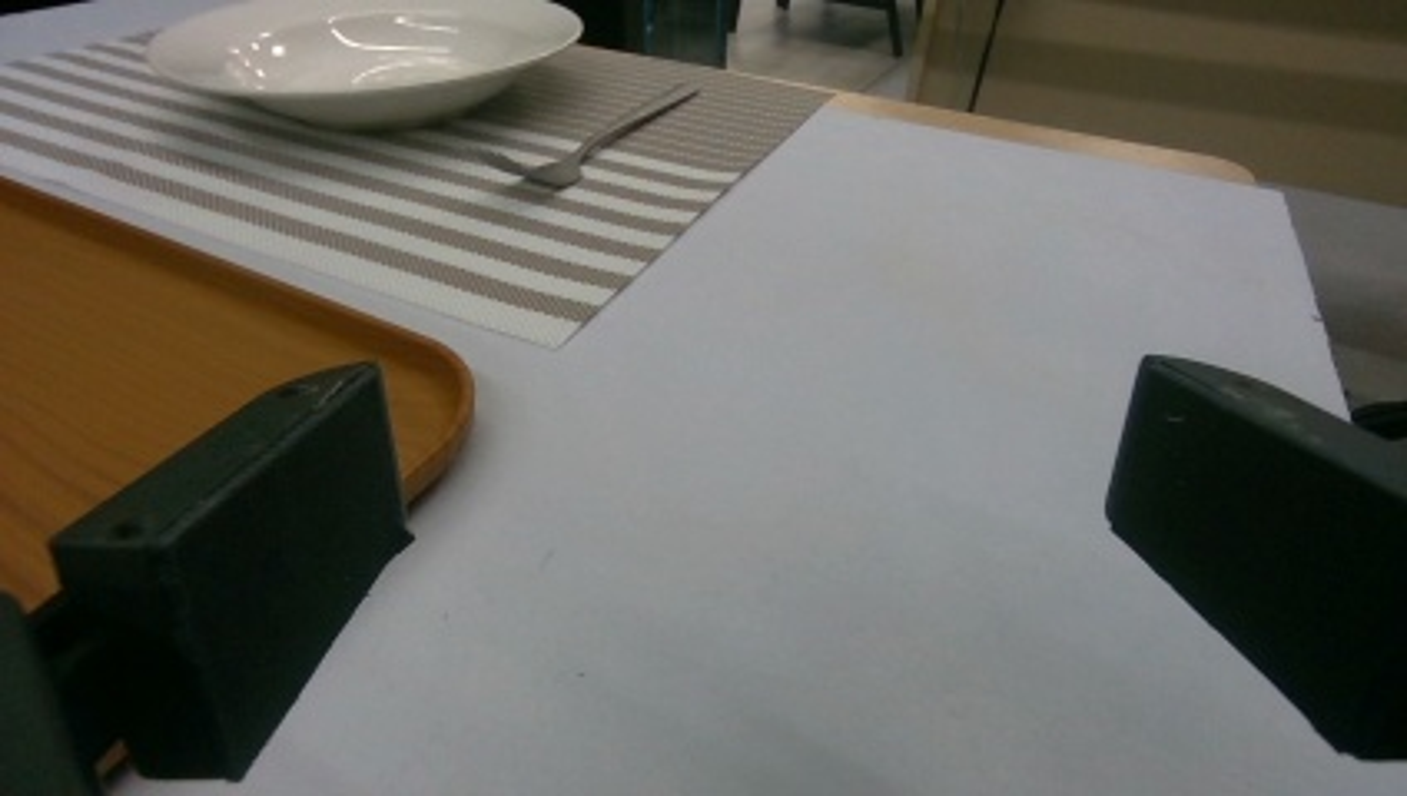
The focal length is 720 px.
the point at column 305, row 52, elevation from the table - 20 millimetres.
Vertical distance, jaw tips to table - 59 millimetres.
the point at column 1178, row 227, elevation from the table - 0 millimetres.
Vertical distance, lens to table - 135 millimetres.
